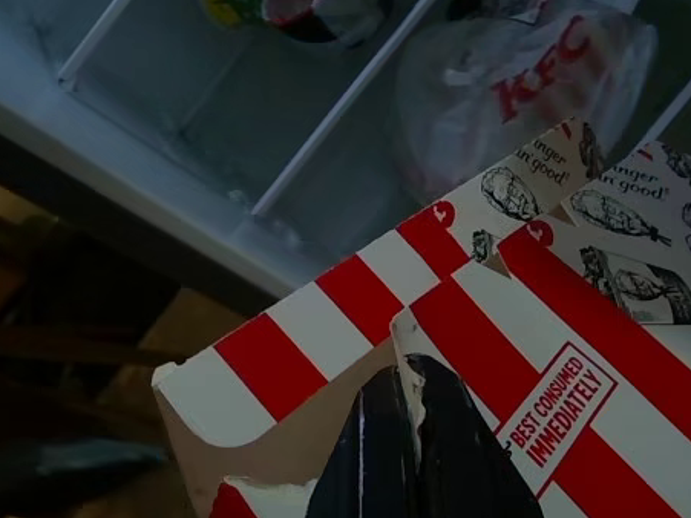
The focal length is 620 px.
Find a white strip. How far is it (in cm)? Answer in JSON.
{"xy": [207, 394], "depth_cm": 12.0}
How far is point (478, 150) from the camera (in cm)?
44.7
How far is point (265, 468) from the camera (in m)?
0.11
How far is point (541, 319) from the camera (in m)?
0.15
